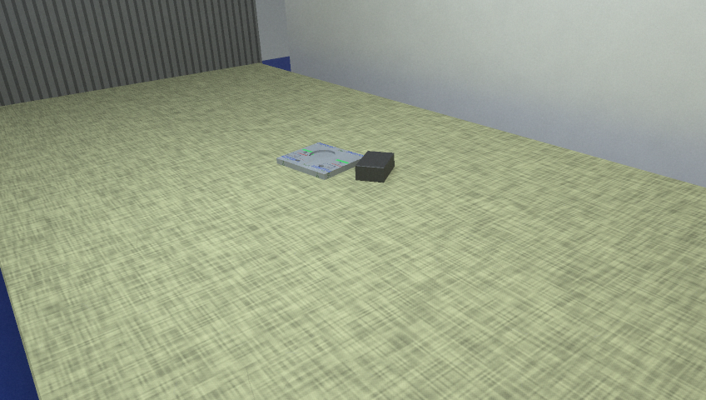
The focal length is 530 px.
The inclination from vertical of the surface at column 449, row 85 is 0°.
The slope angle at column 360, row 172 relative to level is 90°.
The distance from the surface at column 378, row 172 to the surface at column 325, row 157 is 14.1 centimetres.
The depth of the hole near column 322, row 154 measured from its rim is 0.4 centimetres.
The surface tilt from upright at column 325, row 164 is 89°.
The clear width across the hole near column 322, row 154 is 4.7 centimetres.
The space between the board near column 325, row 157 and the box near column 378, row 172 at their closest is 1.2 centimetres.
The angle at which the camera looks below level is 25°.
